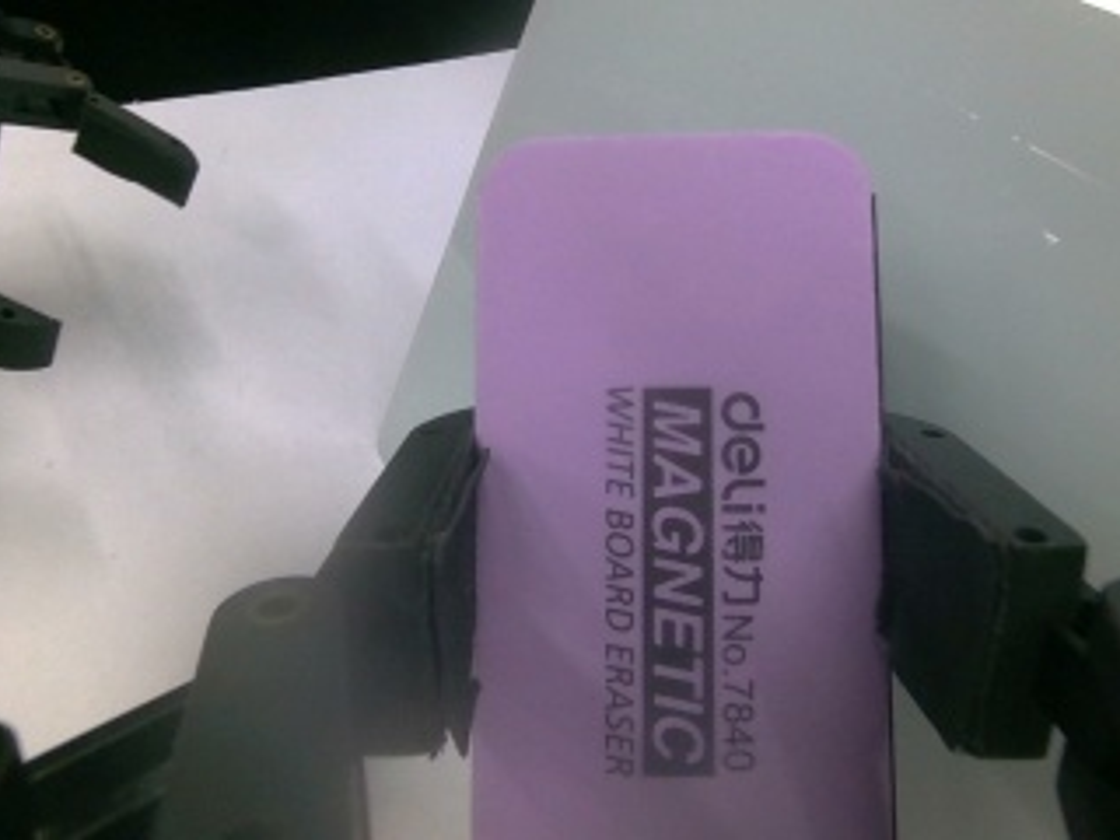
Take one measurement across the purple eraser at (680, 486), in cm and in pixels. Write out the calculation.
Real span ≈ 4.2 cm
Edges: (484, 486), (876, 486)
Span in pixels = 876 - 484 = 392 px
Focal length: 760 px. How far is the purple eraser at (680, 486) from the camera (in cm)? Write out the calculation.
Depth = focal length · real span / span in pixels = 760 · 4.2 / 392 = 8.1 cm
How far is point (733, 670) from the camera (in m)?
0.079
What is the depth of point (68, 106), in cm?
26.4
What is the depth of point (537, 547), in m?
0.082
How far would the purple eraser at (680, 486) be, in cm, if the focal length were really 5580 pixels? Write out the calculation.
Depth = focal length · real span / span in pixels = 5580 · 4.2 / 392 = 59.8 cm
